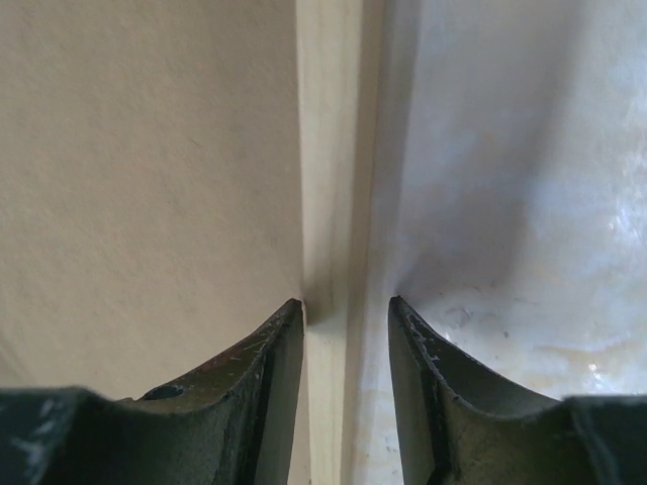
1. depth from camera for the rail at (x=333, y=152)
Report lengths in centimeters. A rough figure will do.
12 centimeters
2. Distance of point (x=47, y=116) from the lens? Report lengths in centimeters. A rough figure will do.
16 centimeters
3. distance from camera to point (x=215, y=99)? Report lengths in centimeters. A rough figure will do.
13 centimeters
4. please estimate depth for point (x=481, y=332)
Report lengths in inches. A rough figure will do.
5 inches
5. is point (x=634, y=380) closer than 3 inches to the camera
no
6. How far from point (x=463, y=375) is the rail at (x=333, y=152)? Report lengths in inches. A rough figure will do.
3 inches
